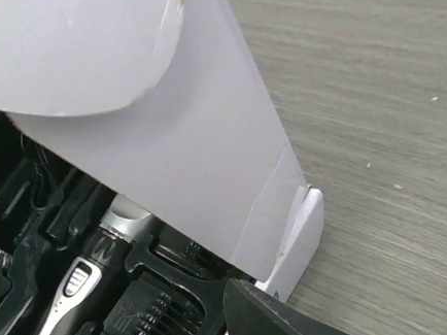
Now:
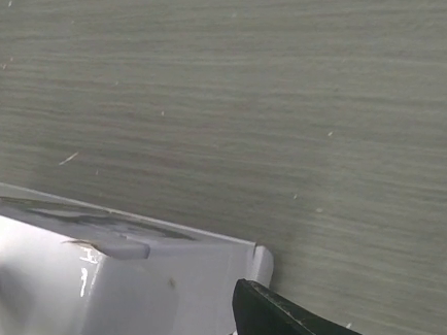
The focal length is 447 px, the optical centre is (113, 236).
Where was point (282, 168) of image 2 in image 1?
[359, 129]
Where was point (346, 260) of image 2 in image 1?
[423, 255]
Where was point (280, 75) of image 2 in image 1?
[382, 25]
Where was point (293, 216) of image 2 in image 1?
[360, 189]
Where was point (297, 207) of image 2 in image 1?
[368, 178]
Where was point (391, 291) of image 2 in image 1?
out of view
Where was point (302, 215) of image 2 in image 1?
[373, 189]
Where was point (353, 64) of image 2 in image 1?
out of view
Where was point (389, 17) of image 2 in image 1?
out of view
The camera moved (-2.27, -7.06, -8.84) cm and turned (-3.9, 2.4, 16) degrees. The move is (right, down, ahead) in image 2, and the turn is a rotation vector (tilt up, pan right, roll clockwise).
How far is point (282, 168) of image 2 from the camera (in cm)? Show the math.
In image 1: (359, 129)
Lens distortion: small
Without the rotation = (359, 129) rotated by (3.9, -2.4, -16) degrees = (298, 37)
Shift in y = 37 - 168 = -131 px
Pixels from centre = 37 - 236 = -199 px
Depth = (focal length * move down - pixels from centre * move ahead) / shift = (447 * (-7.06) - (-199) * (-8.84)) / (-131) = (-3155.82 - 1759.16) / (-131) = -4914.98 / (-131) = 37.5 cm
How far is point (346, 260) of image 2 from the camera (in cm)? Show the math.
In image 1: (423, 255)
Lens distortion: small
Without the rotation = (423, 255) rotated by (3.9, -2.4, -16) degrees = (387, 143)
Shift in y = 143 - 260 = -117 px
Pixels from centre = 143 - 236 = -93 px
Depth = (focal length * move down - pixels from centre * move ahead) / shift = (447 * (-7.06) - (-93) * (-8.84)) / (-117) = (-3155.82 - 822.12) / (-117) = -3977.94 / (-117) = 34.0 cm
